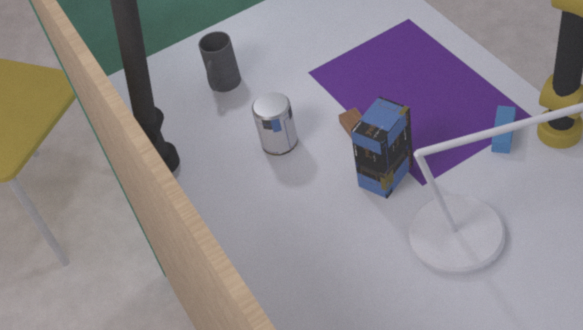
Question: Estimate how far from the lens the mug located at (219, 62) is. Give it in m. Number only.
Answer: 1.66

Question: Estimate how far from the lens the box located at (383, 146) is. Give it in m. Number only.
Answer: 1.37

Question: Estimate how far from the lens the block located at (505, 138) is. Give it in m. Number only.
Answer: 1.48

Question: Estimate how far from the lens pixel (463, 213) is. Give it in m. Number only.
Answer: 1.40

